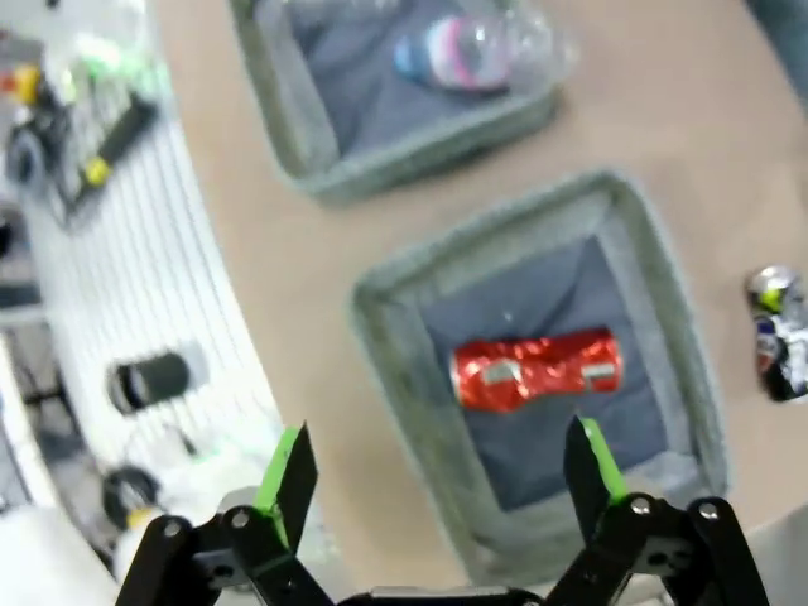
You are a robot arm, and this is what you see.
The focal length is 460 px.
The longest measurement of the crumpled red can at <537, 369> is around 12.7 cm.
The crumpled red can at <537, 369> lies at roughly 32.5 cm from the camera.
